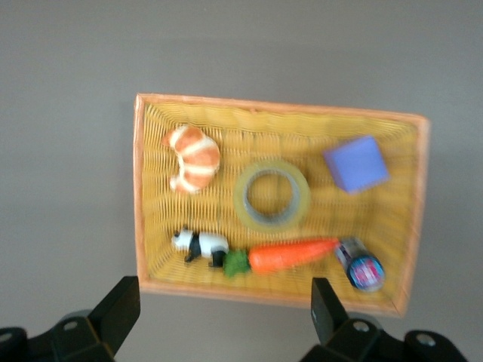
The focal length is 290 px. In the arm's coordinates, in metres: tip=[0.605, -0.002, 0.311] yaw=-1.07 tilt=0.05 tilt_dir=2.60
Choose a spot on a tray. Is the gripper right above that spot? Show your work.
Tray: at (278, 108)
Where the gripper would land: (244, 206)
Offset right in the image ≈ 0.049 m
Offset up in the image ≈ 0.136 m
Image right, in the arm's axes = (cos(yaw), sin(yaw)) = (cos(-1.07), sin(-1.07)) = (0.480, -0.877)
Image up, in the arm's axes = (-sin(yaw), cos(yaw)) = (0.877, 0.480)
Move = offset right × image right + offset up × image up = 0.049 × (0.480, -0.877) + 0.136 × (0.877, 0.480) = (0.143, 0.022) m
New position = tip + move = (0.605, -0.002) + (0.143, 0.022) = (0.748, 0.020) m
Length of the move = √(0.143² + 0.022²) = 0.145 m
Lined up (within 0.02 m)? 0.145 ≥ 0.02, so no
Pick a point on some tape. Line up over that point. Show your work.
Tape: at (239, 197)
Where the gripper would land: (244, 206)
Offset right in the image ≈ -0.007 m
Offset up in the image ≈ 0.013 m
Image right, in the arm's axes = (cos(yaw), sin(yaw)) = (cos(-1.07), sin(-1.07)) = (0.480, -0.877)
Image up, in the arm's axes = (-sin(yaw), cos(yaw)) = (0.877, 0.480)
Move = offset right × image right + offset up × image up = -0.007 × (0.480, -0.877) + 0.013 × (0.877, 0.480) = (0.008, 0.012) m
New position = tip + move = (0.605, -0.002) + (0.008, 0.012) = (0.613, 0.010) m
Length of the move = √(0.008² + 0.012²) = 0.014 m
Lined up before moving (within 0.02 m)? 0.014 < 0.02, so yes
